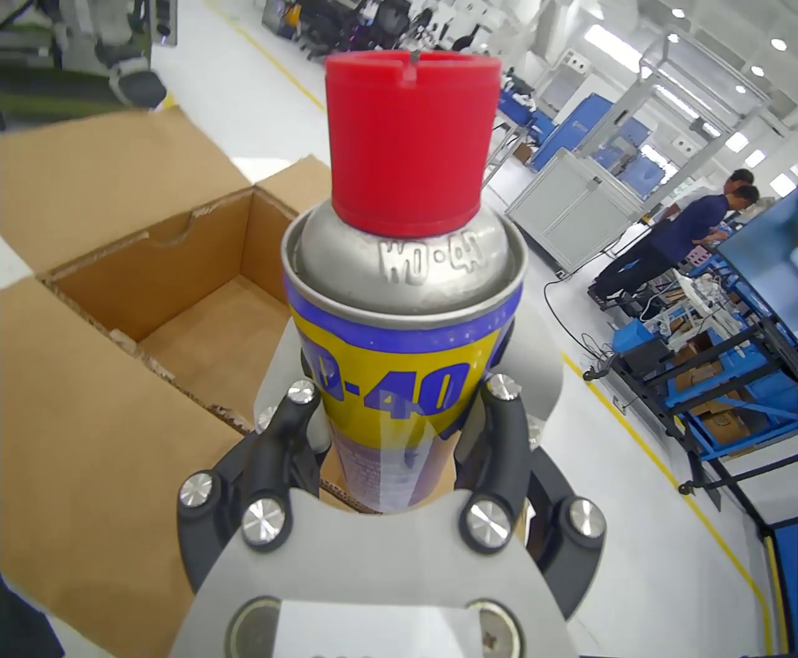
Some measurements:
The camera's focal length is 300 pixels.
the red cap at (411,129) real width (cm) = 3
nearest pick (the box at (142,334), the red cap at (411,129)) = red cap
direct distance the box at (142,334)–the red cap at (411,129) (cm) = 42
